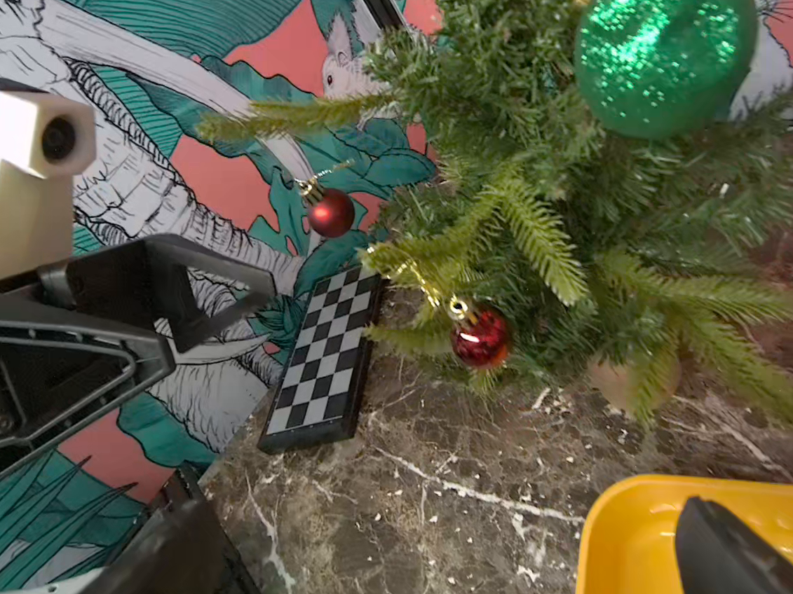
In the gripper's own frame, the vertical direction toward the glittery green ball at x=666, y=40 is up.
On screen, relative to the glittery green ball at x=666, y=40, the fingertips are lower.
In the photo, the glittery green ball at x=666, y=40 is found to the right of the gripper.
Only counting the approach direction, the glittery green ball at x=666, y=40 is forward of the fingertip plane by 9.1 centimetres.
